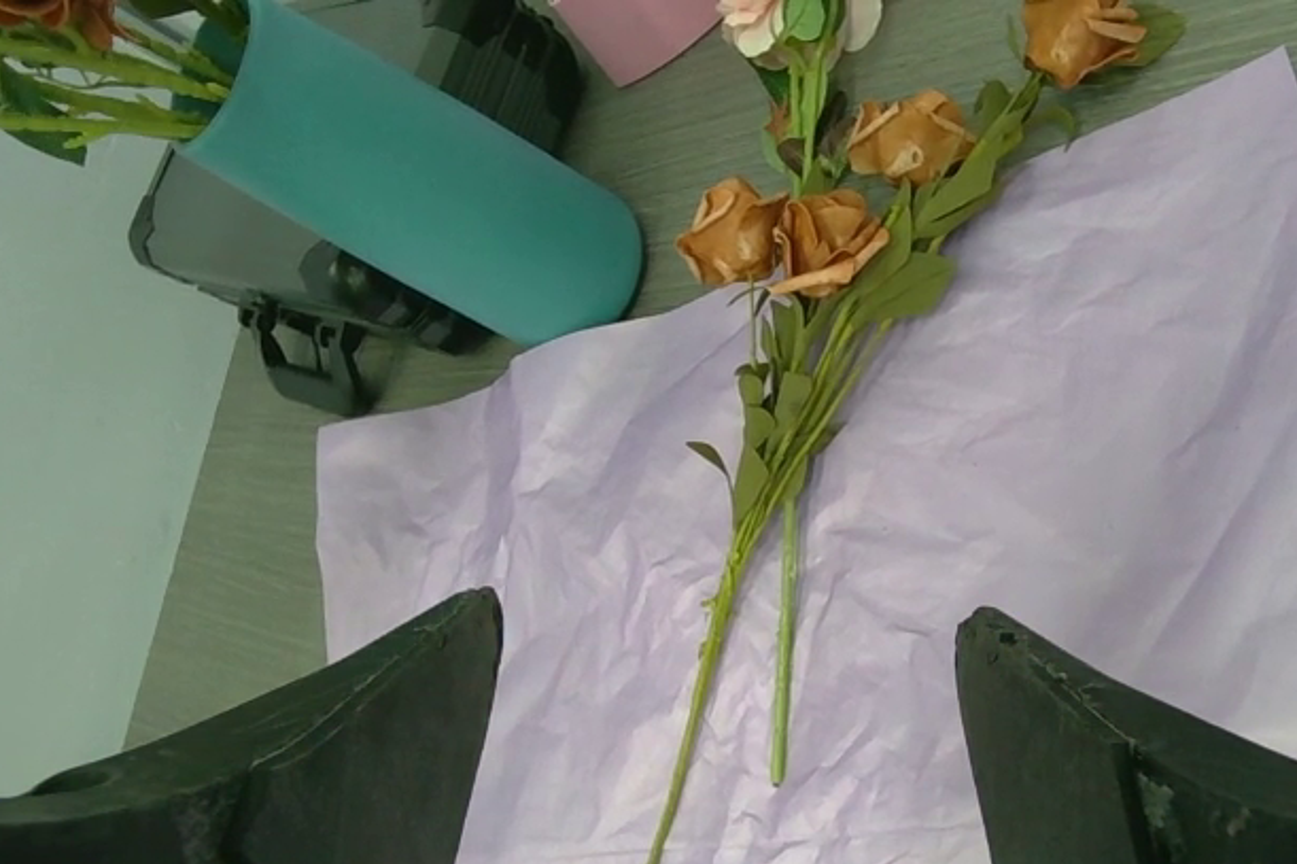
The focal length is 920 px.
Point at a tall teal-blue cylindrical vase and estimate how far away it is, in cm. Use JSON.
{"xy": [357, 149], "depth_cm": 38.3}
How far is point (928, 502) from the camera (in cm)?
37.7
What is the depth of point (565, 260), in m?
0.46
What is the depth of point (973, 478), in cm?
36.9
